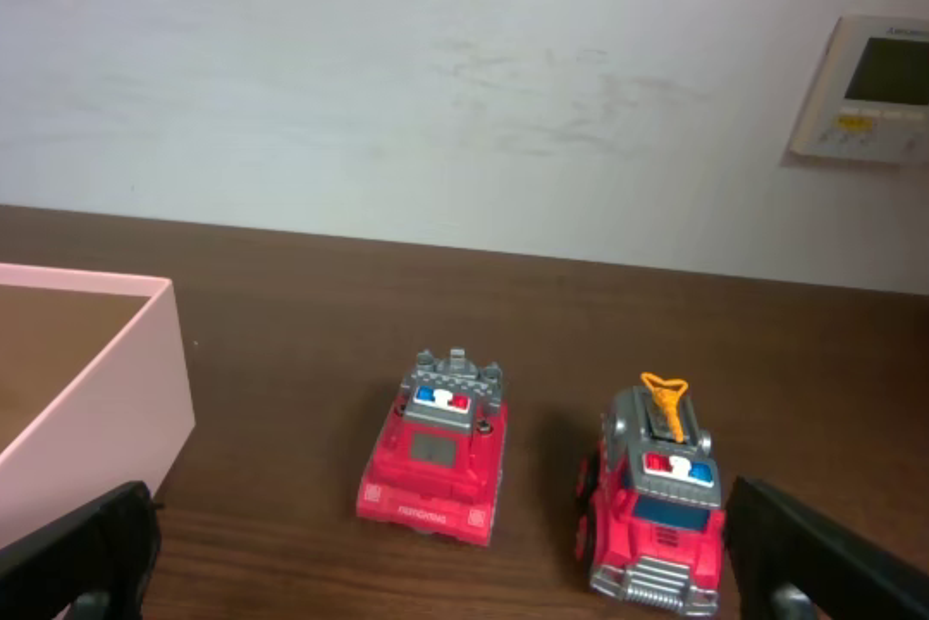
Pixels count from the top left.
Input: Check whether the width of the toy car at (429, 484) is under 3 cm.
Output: no
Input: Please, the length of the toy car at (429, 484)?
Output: 10 cm
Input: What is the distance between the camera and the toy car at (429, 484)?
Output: 27 cm
